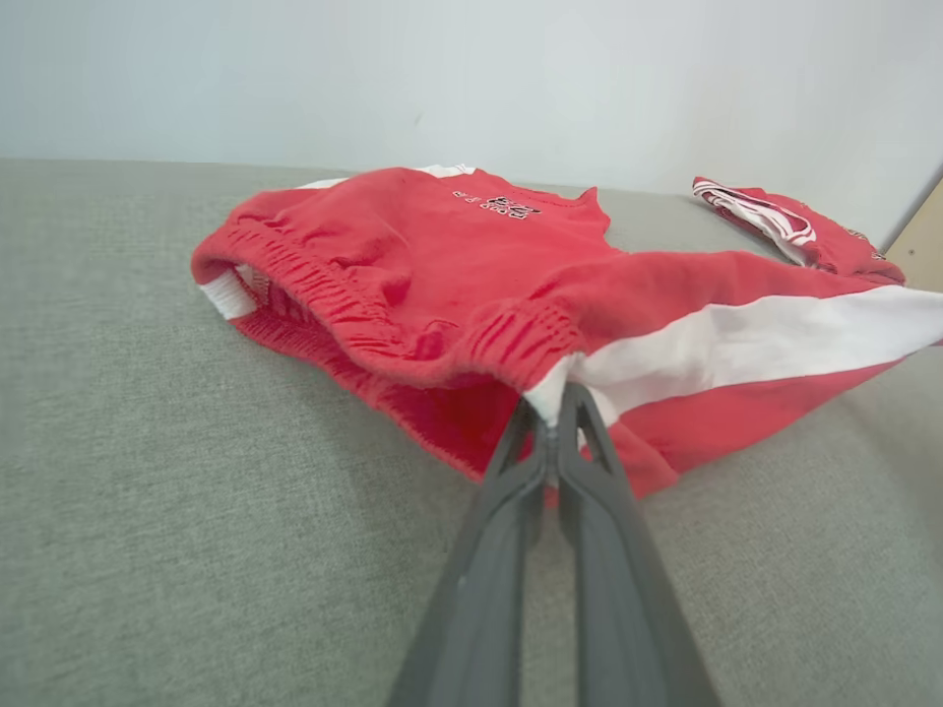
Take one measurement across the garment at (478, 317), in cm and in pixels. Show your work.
Physical span ≈ 26.7 cm
Endpoints: (207, 238), (805, 412)
Span in pixels = √((805 - 207)² + (412 - 238)²) = 623 px
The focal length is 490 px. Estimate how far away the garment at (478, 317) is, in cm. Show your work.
Distance = focal length · physical span / span in pixels = 490 · 26.7 / 623 = 21.0 cm
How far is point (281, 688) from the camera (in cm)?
13.0
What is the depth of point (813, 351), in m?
0.232
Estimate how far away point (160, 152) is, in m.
0.432
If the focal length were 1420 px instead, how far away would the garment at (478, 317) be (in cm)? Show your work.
Distance = focal length · physical span / span in pixels = 1420 · 26.7 / 623 = 60.9 cm
